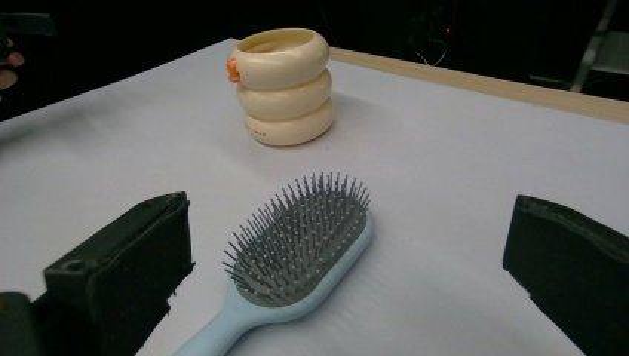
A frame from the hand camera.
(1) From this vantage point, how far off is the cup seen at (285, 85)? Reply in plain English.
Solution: The distance between the lens and the cup seen at (285, 85) is 30.3cm.
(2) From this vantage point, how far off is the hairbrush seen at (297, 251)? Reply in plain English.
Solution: The distance between the lens and the hairbrush seen at (297, 251) is 20.7cm.
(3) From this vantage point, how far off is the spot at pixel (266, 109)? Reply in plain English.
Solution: The distance between the lens and the spot at pixel (266, 109) is 31.7cm.
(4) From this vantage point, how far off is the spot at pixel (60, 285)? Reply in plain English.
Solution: The distance between the lens and the spot at pixel (60, 285) is 5.4cm.
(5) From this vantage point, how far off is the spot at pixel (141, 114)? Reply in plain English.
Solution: The distance between the lens and the spot at pixel (141, 114) is 45.9cm.
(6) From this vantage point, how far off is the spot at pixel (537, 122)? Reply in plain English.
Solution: The distance between the lens and the spot at pixel (537, 122) is 33.1cm.
